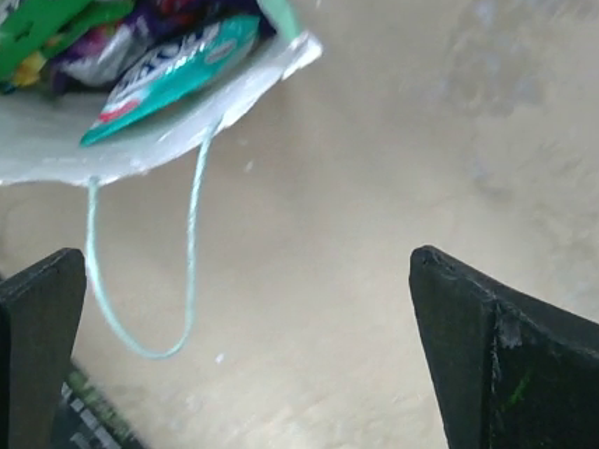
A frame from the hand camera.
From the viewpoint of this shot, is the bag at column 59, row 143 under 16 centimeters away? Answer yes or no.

no

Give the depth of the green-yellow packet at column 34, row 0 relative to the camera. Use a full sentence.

The depth of the green-yellow packet at column 34, row 0 is 31.3 centimeters.

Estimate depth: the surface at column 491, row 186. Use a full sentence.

The camera is separated from the surface at column 491, row 186 by 45.7 centimeters.

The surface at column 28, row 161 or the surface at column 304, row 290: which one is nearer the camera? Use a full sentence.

Out of the surface at column 28, row 161 and the surface at column 304, row 290, closest to the camera is the surface at column 28, row 161.

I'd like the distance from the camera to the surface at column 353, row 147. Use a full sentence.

The distance from the camera to the surface at column 353, row 147 is 46.7 centimeters.

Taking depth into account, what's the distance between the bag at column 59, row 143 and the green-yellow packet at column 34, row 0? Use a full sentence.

The actual distance between the bag at column 59, row 143 and the green-yellow packet at column 34, row 0 is close to 8.8 centimeters.

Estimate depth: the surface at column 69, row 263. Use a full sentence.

The surface at column 69, row 263 has a depth from the camera of 13.4 centimeters.

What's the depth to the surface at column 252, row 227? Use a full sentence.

The distance from the camera to the surface at column 252, row 227 is 46.9 centimeters.

